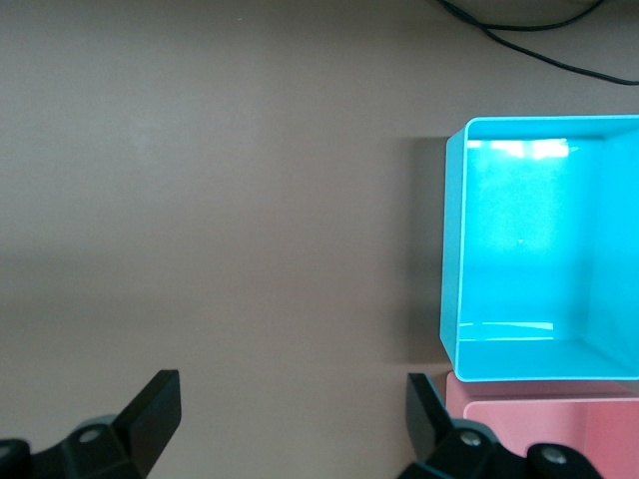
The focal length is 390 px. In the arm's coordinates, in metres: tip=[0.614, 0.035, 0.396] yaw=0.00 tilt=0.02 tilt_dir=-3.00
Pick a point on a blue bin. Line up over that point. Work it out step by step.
Blue bin: at (455, 249)
Where the gripper would land: (317, 250)
Offset right in the picture ≈ 0.174 m
Offset up in the picture ≈ 0.009 m
Picture right, in the arm's axes = (cos(yaw), sin(yaw)) = (cos(0.00), sin(0.00)) = (1.000, 0.000)
Picture up, in the arm's axes = (-sin(yaw), cos(yaw)) = (0.000, 1.000)
Move = offset right × picture right + offset up × picture up = 0.174 × (1.000, 0.000) + 0.009 × (0.000, 1.000) = (0.174, 0.009) m
Target = tip + move = (0.614, 0.035) + (0.174, 0.009) = (0.788, 0.044) m
Length of the move = √(0.174² + 0.009²) = 0.174 m
Lined up already (within 0.02 m)? 0.174 ≥ 0.02, so no
